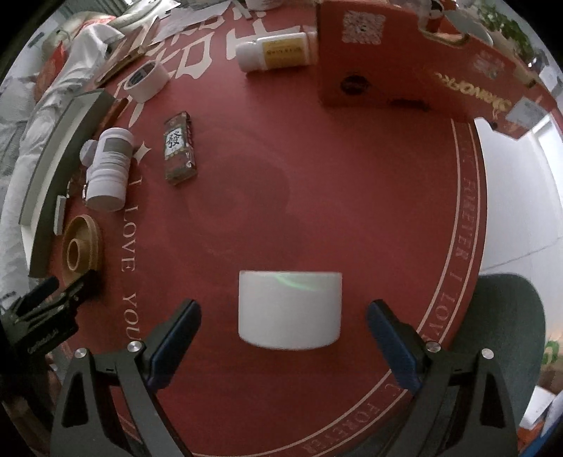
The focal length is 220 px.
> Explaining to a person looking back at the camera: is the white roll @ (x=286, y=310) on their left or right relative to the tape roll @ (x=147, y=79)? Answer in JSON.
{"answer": "left"}
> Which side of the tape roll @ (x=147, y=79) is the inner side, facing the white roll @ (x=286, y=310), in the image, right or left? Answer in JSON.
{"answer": "right"}
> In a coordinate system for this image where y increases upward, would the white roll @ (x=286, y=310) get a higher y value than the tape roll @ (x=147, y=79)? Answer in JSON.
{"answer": "no"}
